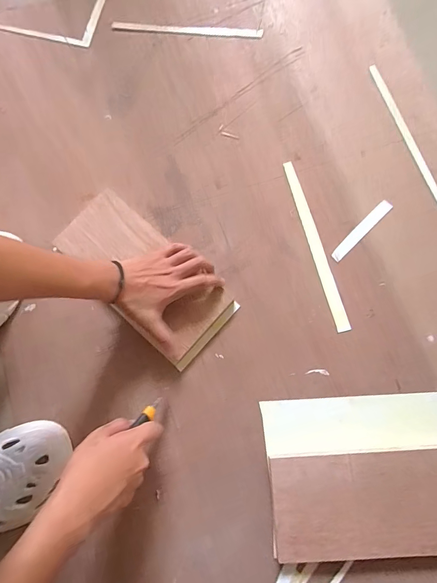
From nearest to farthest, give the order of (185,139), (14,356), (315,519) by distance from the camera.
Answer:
(315,519)
(14,356)
(185,139)

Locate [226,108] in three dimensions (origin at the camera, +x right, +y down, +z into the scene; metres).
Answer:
(0.013, -0.301, 0.564)

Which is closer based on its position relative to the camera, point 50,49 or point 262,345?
point 262,345

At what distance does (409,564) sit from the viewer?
0.42m

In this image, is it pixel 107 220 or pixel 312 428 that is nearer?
pixel 312 428

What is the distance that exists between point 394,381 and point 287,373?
146 millimetres

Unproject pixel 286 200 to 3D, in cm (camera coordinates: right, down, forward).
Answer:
(10.6, -14.2, 53.5)

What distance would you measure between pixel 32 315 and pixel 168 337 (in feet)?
0.71

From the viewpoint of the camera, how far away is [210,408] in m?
0.48

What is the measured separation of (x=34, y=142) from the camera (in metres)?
0.57

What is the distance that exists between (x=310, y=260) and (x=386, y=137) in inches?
9.42

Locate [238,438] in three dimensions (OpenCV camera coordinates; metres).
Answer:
(0.027, 0.200, 0.466)

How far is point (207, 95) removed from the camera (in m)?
0.56

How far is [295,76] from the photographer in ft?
1.86

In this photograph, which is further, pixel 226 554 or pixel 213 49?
pixel 213 49

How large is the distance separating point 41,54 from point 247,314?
57.6 cm

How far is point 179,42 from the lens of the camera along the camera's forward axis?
0.59 metres

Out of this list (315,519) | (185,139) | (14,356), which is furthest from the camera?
(185,139)

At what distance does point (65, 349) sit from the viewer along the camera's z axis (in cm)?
50.4

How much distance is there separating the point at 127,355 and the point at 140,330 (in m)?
0.04

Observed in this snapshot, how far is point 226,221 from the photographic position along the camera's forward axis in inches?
20.97

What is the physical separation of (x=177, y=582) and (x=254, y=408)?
0.23 metres

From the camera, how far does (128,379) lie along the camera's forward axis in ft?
1.60
